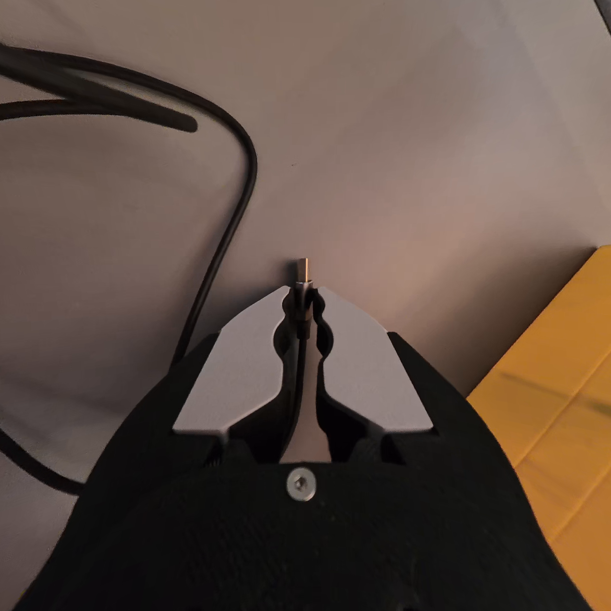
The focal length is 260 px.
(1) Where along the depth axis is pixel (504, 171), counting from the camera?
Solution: I'd say 6.7in.
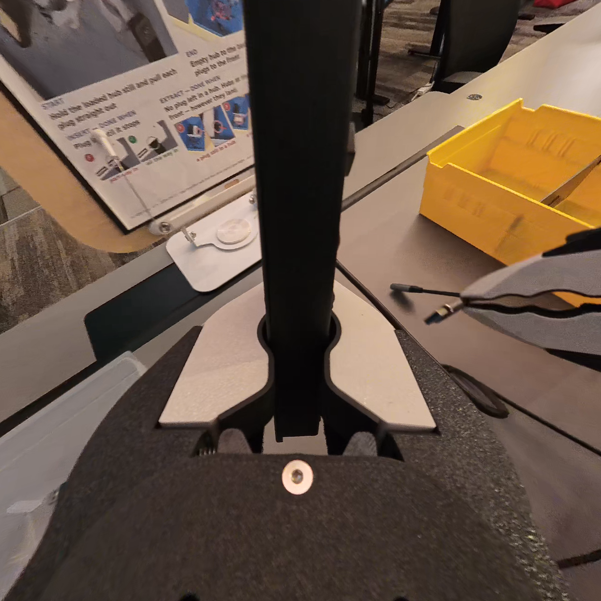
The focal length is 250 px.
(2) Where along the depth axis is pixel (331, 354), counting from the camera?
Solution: I'd say 3.2in.
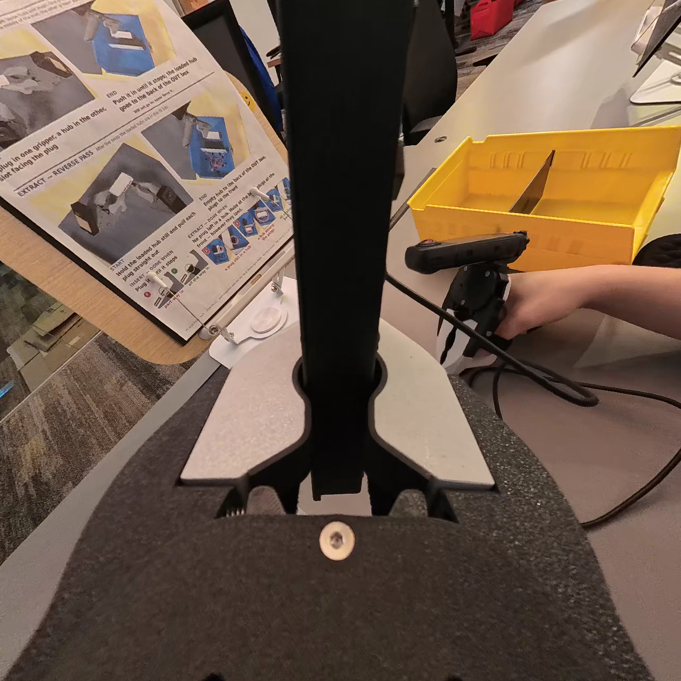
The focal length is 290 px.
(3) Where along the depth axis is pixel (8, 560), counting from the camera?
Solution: I'd say 16.7in.
